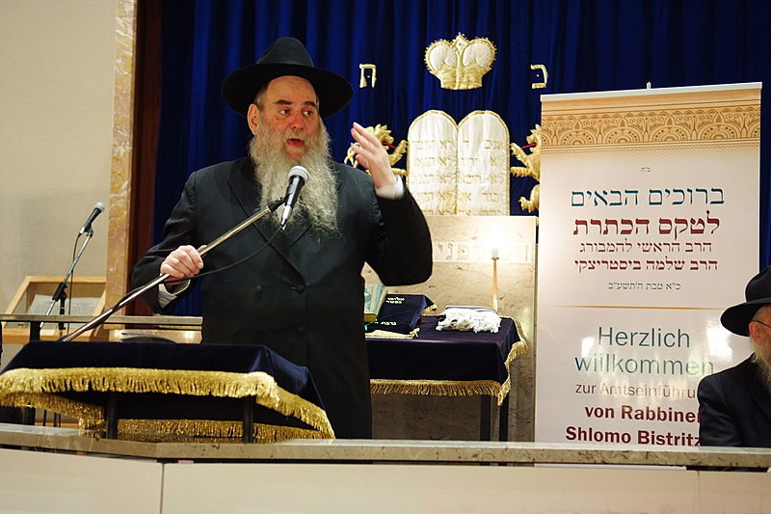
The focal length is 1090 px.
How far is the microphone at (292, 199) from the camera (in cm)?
263.0
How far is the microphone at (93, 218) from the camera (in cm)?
525.0
